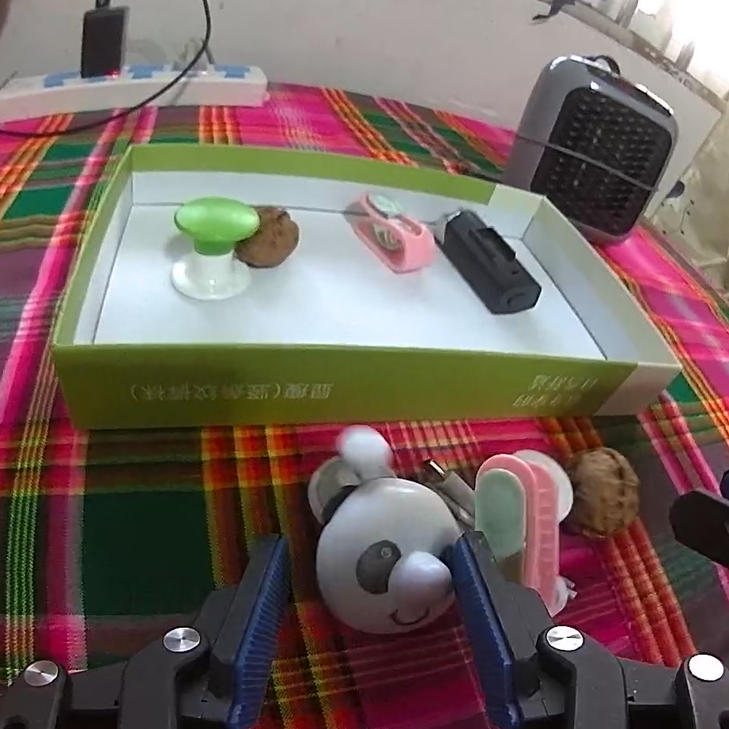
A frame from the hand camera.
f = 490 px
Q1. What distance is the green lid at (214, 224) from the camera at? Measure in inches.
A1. 6.4 in

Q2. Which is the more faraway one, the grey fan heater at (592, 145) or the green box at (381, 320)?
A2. the grey fan heater

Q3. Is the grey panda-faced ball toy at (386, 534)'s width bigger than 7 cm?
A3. nope

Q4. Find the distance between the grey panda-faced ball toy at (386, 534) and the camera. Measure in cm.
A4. 11.1 cm

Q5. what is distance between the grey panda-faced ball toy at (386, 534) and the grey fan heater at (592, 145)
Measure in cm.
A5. 30.5 cm

